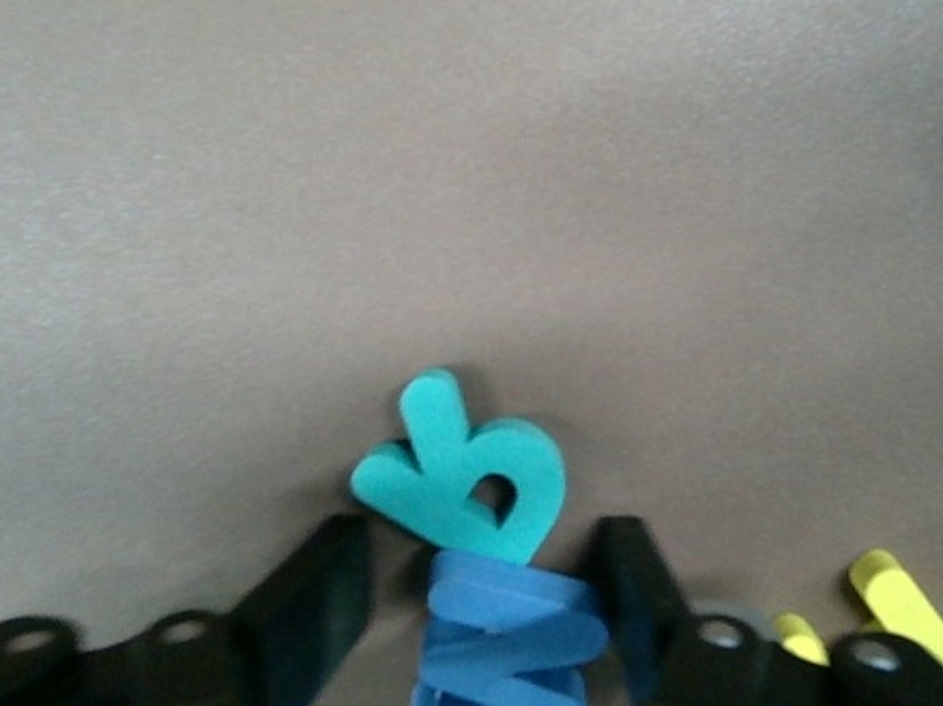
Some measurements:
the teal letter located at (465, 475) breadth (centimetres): 3
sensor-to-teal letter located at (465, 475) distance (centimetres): 14
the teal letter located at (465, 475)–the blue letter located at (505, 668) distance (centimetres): 3
